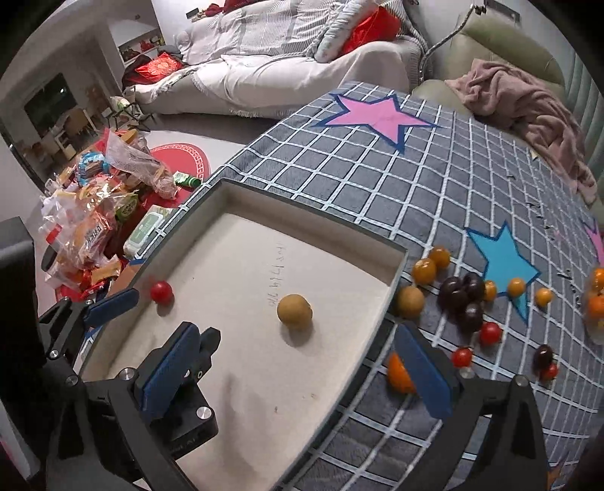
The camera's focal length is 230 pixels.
[INFO] camera-nearest of the surface at (x=257, y=270) and the surface at (x=416, y=312): surface at (x=416, y=312)
[INFO] range to the surface at (x=429, y=362) (inches): 2.8
[INFO] Euclidean the surface at (x=416, y=312)–the surface at (x=398, y=158) (inches): 8.5
[INFO] distance between the surface at (x=380, y=198) and the surface at (x=422, y=309) (inches): 5.3
